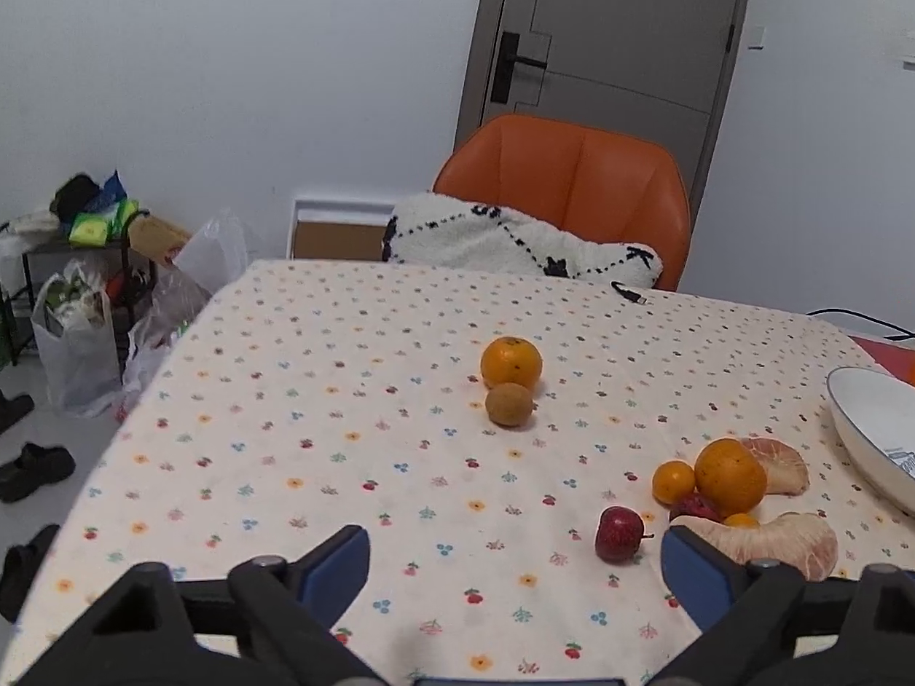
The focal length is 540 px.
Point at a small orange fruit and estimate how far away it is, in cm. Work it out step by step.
Location: (509, 360)
Opposite edges: (481, 360), (541, 365)
Size in pixels = √((541 - 481)² + (365 - 360)²) = 60 px
Physical size ≈ 3.6 cm
Depth = focal length · physical size / size in pixels = 540 · 3.6 / 60 = 32.4 cm
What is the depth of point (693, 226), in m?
1.724
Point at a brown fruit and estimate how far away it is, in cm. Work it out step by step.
Location: (509, 403)
Opposite edges: (485, 404), (532, 404)
Size in pixels = 532 - 485 = 47 px
Physical size ≈ 2.6 cm
Depth = focal length · physical size / size in pixels = 540 · 2.6 / 47 = 29.9 cm
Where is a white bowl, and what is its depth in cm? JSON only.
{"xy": [906, 442], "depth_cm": 37.1}
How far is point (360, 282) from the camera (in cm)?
44.8
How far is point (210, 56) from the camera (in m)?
1.142
